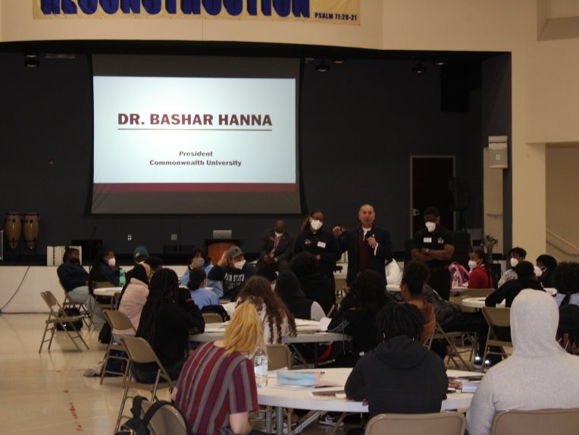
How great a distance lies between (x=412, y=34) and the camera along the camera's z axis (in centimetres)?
1280

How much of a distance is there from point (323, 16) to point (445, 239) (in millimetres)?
4024

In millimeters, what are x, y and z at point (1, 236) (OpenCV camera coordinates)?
(-4930, 324, 15992)

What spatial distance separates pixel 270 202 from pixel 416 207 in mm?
4895

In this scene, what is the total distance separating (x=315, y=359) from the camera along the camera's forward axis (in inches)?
261

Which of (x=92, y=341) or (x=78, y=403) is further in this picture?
(x=92, y=341)

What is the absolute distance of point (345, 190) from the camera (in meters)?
17.7

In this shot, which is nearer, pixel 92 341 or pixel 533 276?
pixel 533 276

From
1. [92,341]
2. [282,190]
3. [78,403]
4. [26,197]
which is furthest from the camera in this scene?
[26,197]

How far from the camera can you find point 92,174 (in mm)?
13627

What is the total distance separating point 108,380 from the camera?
8500 millimetres

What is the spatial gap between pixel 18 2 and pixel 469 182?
8908mm

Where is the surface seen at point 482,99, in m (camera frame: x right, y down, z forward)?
(2.93, -1.79, 14.12)

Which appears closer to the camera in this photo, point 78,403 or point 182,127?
point 78,403

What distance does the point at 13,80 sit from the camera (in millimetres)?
17024

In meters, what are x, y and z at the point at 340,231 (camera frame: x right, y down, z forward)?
(0.63, 0.18, 11.53)

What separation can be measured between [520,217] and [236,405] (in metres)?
9.93

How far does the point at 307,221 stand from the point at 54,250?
5.81 m

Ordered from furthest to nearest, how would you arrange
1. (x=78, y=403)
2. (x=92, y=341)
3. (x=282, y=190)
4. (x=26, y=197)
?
(x=26, y=197), (x=282, y=190), (x=92, y=341), (x=78, y=403)

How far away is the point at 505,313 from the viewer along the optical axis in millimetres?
7753

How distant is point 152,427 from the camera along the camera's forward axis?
3.70 metres

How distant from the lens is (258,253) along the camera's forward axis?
17072 millimetres

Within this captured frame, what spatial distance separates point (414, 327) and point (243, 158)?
33.3 feet
